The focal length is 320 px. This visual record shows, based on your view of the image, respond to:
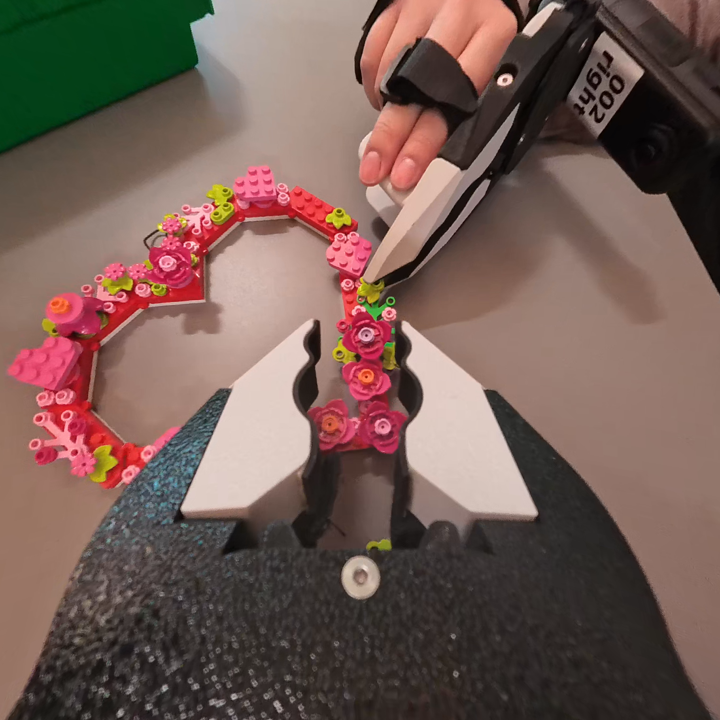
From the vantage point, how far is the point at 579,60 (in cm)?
16.1

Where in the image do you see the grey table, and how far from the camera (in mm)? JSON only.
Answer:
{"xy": [553, 387], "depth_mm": 190}

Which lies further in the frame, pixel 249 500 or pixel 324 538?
pixel 324 538

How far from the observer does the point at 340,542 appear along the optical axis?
154 millimetres

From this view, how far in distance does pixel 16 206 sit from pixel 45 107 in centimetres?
6.7

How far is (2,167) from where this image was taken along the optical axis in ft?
0.65

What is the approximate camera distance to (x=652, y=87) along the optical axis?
0.15 metres

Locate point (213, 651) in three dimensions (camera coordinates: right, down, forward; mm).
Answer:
(-20, 39, 43)

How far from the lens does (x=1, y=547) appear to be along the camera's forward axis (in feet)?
0.46

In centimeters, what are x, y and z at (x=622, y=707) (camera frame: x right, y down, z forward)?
(3.2, 4.2, 3.9)

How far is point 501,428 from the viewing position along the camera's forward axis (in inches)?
3.24

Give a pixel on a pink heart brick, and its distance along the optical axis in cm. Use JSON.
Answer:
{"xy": [347, 252], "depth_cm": 18.3}

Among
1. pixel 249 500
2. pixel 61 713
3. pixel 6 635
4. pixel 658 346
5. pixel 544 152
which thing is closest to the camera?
pixel 61 713

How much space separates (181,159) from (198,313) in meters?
0.12

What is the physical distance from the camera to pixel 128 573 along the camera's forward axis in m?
0.05

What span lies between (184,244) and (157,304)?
3.7 centimetres

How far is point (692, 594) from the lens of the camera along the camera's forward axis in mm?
163

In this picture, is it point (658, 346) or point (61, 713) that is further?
point (658, 346)

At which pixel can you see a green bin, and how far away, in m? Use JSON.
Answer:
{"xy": [80, 38], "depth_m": 0.184}

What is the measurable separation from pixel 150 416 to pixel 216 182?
0.15m
